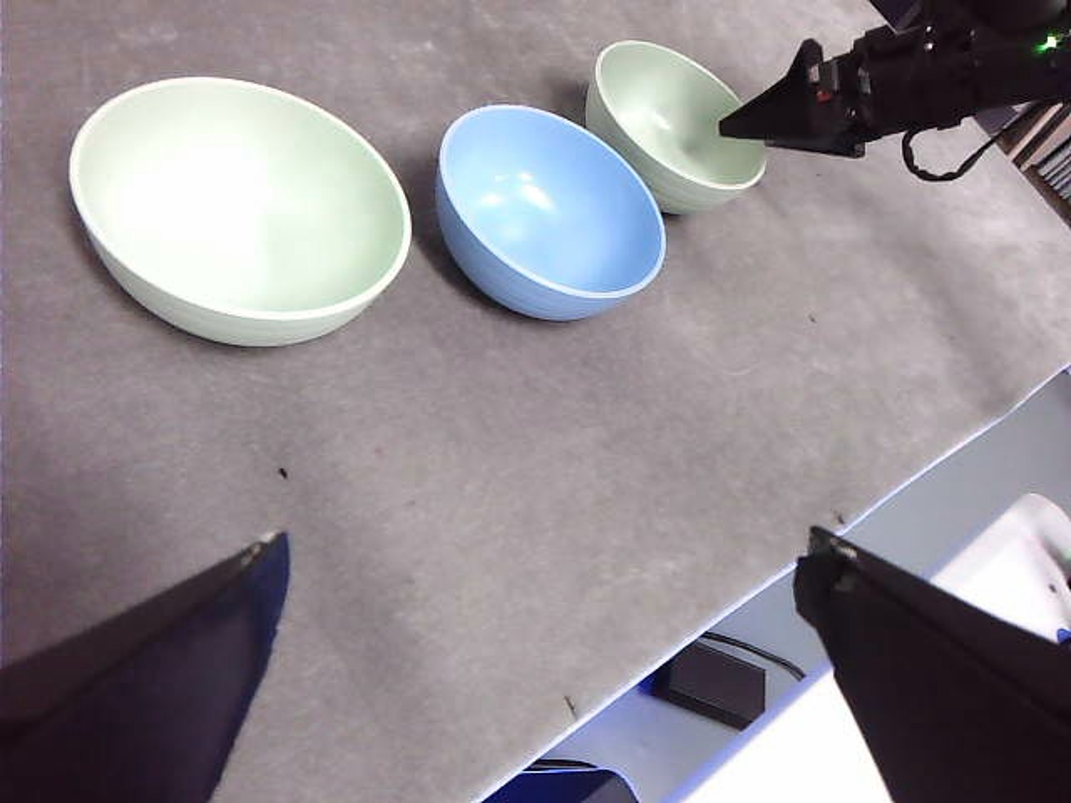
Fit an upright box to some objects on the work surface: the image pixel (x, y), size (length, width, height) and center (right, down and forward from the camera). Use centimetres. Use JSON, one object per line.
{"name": "light green bowl", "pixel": [241, 213], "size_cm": [13.4, 13.2, 5.7], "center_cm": [-13.2, -7.7, 35.2]}

